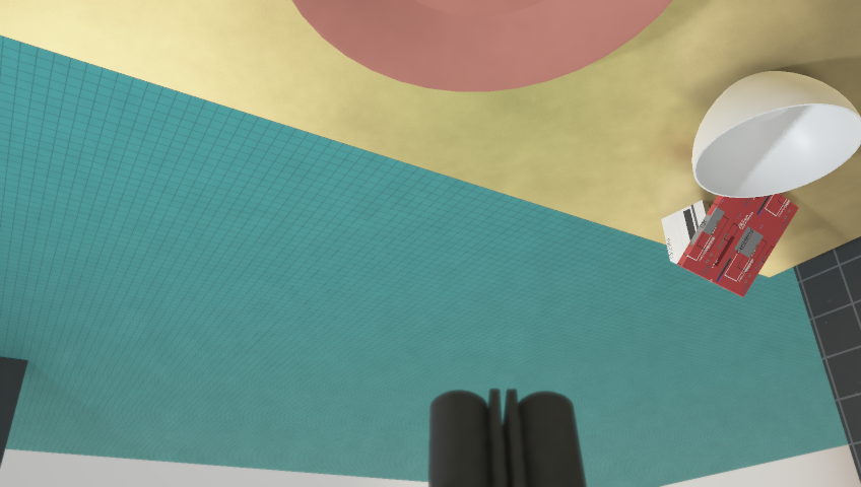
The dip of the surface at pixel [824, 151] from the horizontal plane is 74 deg.
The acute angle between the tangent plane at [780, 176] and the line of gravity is 14 deg.
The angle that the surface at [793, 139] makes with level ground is 57 deg.
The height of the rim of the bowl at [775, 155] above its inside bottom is 4.1 centimetres.
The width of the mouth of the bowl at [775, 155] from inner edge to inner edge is 8.9 centimetres.
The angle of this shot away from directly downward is 61 deg.
